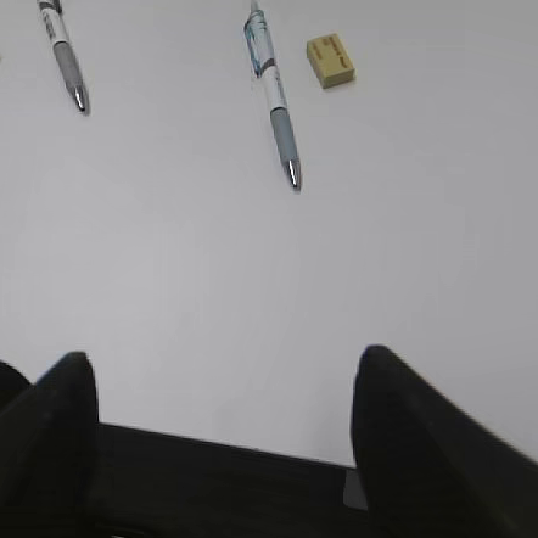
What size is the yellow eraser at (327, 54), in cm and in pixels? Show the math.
Real span ≈ 3.3 cm
Edge pixels: (319, 38), (341, 83)
Apparent span = √((341 − 319)² + (83 − 38)²) = 50 px
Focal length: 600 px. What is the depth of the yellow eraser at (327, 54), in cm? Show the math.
Distance from the camera = focal length × real span / apparent span = 600 × 3.3 / 50 = 39.6 cm
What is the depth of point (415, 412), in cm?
9.2
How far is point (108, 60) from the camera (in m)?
0.401
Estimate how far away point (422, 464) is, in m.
0.086
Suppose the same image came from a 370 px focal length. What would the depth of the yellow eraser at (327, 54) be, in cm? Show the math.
Distance from the camera = focal length × real span / apparent span = 370 × 3.3 / 50 = 24.4 cm
